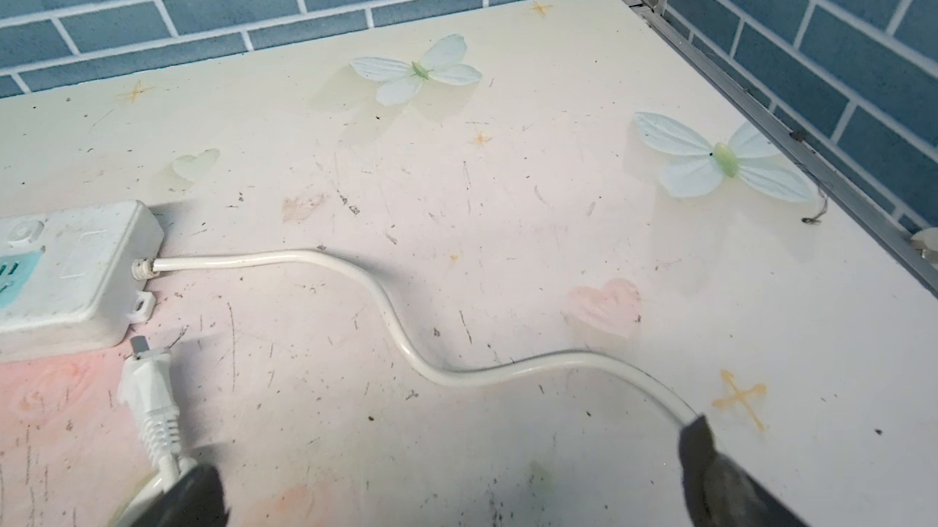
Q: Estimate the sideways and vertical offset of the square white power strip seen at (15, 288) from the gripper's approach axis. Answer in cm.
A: It's 22.5cm to the left and 6.2cm down in the gripper's frame.
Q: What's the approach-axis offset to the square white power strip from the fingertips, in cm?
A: Still 14.1cm.
